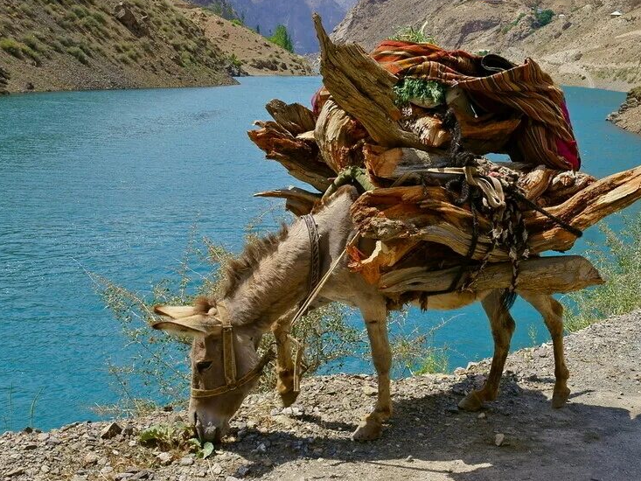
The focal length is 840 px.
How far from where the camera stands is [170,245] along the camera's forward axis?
19167 mm

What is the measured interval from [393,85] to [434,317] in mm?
9715

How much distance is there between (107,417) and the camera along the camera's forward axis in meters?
9.34

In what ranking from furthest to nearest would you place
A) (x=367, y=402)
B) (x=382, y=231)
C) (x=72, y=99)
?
(x=72, y=99) > (x=367, y=402) > (x=382, y=231)

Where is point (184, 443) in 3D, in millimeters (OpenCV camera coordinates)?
(-862, 1316, 5673)

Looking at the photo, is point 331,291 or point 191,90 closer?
point 331,291

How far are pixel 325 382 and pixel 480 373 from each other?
1351 millimetres

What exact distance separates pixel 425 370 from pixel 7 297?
8.80 m

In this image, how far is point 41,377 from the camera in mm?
12167

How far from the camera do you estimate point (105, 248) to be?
61.7 feet

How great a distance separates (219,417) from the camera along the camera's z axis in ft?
18.5

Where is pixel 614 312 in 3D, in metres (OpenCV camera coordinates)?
(3.92, 0.97, 10.85)

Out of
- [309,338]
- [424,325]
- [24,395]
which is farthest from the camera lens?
[424,325]

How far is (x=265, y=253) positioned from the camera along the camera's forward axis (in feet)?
18.7

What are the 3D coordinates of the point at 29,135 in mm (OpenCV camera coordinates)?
(-11496, -4253, 35876)

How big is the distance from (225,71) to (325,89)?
2974 inches

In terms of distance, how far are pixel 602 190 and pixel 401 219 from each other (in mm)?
1403

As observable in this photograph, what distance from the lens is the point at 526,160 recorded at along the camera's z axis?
595 cm

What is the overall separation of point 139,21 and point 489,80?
219ft

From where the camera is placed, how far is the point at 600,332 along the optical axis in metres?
7.91

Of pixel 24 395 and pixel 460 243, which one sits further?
pixel 24 395

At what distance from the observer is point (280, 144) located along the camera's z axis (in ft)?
21.9
